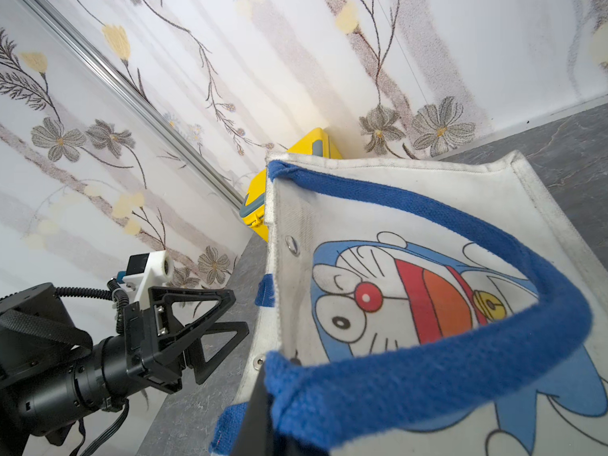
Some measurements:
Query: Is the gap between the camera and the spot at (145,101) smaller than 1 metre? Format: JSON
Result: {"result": true}
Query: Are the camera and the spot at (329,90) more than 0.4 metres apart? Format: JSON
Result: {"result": true}
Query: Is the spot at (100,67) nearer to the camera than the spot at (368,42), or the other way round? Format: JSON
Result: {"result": "spot at (368,42)"}
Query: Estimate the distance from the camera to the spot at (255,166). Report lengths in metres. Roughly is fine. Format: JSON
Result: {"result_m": 0.75}
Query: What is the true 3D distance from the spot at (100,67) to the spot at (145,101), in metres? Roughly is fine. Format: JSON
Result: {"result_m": 0.12}
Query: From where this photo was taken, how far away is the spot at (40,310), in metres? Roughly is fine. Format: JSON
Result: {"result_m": 0.20}
